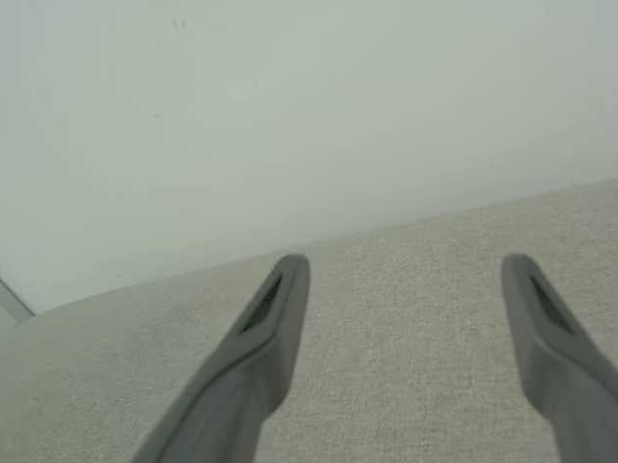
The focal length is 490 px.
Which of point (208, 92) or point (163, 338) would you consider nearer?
point (163, 338)

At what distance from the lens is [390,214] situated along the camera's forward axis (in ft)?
2.146

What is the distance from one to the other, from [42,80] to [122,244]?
272 mm

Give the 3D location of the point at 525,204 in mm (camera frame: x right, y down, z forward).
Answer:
(188, -25, 395)

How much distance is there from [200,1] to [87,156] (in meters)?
0.317

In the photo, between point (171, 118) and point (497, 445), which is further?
point (171, 118)

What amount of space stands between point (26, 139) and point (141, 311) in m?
0.425

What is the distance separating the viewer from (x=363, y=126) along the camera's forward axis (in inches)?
23.70

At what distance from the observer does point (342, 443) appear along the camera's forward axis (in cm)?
25.8

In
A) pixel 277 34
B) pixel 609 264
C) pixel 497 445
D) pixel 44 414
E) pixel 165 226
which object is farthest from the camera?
pixel 165 226

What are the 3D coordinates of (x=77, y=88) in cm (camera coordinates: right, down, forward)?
(-31.4, -19.7, 72.2)

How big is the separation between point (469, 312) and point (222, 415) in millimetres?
255

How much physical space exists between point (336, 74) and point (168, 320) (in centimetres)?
33.3

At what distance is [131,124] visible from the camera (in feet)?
2.376

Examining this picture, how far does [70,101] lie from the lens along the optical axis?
0.740 m

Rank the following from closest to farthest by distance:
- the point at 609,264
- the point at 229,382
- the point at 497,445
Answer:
the point at 229,382, the point at 497,445, the point at 609,264

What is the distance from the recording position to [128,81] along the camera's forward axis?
68.8 centimetres

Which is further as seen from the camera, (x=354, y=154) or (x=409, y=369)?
(x=354, y=154)

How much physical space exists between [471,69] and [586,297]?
343 millimetres

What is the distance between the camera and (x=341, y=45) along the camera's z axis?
561 millimetres

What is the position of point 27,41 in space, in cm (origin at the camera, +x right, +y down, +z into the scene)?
(-37.4, -25.5, 71.1)

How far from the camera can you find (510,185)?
22.56 inches

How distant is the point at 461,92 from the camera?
0.537m
